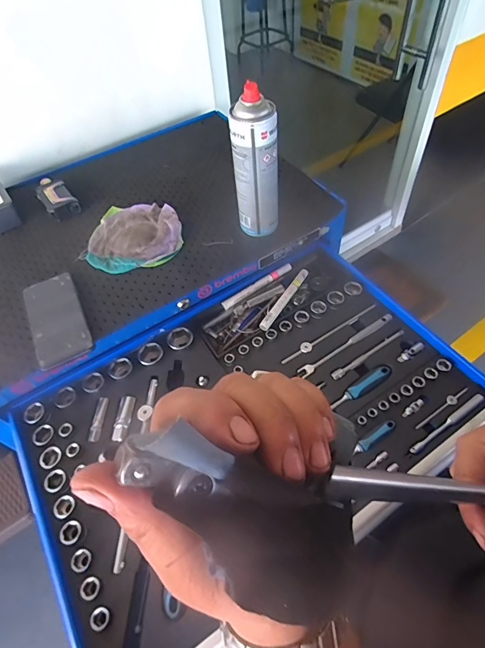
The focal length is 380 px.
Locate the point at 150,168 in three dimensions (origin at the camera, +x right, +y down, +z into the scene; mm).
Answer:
(-187, -316, 770)

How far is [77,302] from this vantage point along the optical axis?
56.8 centimetres

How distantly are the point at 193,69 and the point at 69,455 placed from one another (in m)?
0.849

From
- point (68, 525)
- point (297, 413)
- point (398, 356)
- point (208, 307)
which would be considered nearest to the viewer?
point (297, 413)

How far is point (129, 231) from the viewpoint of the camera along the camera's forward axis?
2.071 ft

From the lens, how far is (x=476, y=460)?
28.4 centimetres

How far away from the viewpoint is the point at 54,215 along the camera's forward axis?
2.258 ft

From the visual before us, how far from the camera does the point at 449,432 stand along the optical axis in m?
0.503

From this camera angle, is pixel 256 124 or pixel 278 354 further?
pixel 278 354

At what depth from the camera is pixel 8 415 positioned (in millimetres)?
558

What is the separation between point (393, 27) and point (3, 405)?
2.801m

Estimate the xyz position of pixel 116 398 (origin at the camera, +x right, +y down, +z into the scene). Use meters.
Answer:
(-0.188, 0.111, 0.575)

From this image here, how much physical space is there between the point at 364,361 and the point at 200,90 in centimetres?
74.9

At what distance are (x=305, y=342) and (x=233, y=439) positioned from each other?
468 millimetres

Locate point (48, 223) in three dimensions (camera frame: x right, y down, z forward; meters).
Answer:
(-0.352, -0.183, 0.694)

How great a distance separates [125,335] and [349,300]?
1.228ft

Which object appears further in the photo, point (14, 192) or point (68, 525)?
point (14, 192)

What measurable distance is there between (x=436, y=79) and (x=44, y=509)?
5.169 feet

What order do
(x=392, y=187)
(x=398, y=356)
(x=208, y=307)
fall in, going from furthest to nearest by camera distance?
(x=392, y=187) → (x=208, y=307) → (x=398, y=356)

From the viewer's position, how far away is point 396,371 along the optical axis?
561 mm

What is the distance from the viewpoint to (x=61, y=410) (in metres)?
0.565

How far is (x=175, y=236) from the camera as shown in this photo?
62.8 cm

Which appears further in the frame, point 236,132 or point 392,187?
point 392,187
